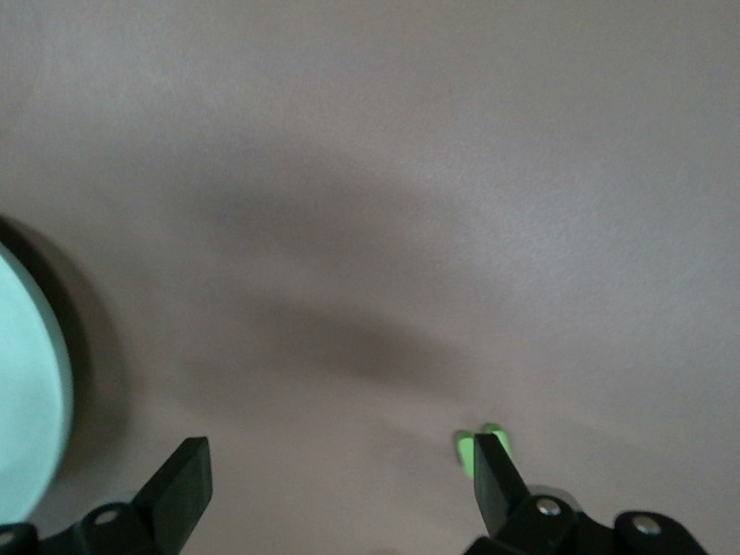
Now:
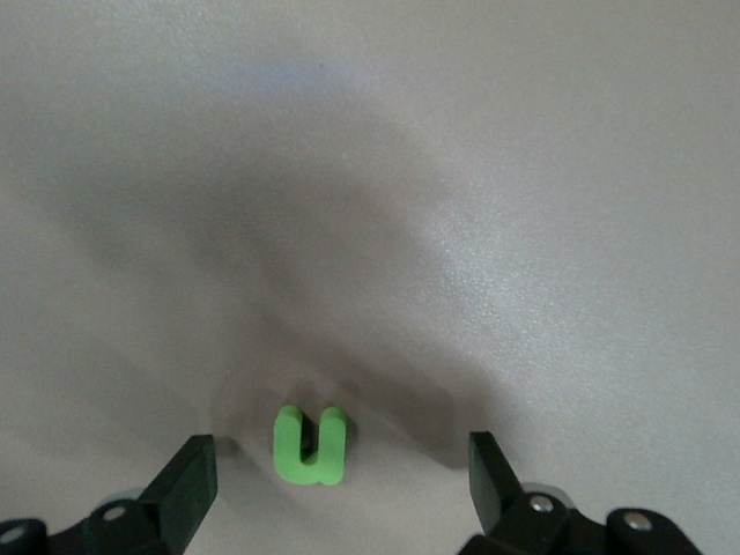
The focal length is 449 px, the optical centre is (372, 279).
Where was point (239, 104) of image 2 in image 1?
[377, 255]
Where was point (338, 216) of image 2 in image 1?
[462, 299]
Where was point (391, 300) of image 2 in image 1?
[514, 339]
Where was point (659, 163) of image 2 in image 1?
[666, 185]
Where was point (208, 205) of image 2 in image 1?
[379, 321]
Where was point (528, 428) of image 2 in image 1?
[640, 390]
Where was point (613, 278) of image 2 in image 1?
[662, 272]
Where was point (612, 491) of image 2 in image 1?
[719, 415]
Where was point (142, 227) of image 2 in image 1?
[344, 348]
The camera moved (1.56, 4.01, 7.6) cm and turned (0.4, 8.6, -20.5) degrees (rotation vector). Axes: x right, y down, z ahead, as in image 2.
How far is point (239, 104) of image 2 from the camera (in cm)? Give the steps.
Match in image 1: (377, 255)
Lens distortion: small
Without the rotation = (377, 255) rotated by (-0.4, -8.6, 20.5) degrees = (318, 249)
Shift in y = 249 − 104 = 145 px
Pixels from centre = 249 − 279 = -30 px
Depth = (focal length × move down − pixels from centre × move ahead) / shift = (449 × 4.01 − (-30) × 7.6) / 145 = (1800.49 − (-228)) / 145 = 2028.49 / 145 = 14.0 cm
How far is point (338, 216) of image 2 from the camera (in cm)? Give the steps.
Match in image 1: (462, 299)
Lens distortion: small
Without the rotation = (462, 299) rotated by (-0.4, -8.6, 20.5) degrees = (382, 320)
Shift in y = 320 − 216 = 104 px
Pixels from centre = 320 − 279 = 41 px
Depth = (focal length × move down − pixels from centre × move ahead) / shift = (449 × 4.01 − 41 × 7.6) / 104 = (1800.49 − 311.6) / 104 = 1488.89 / 104 = 14.3 cm
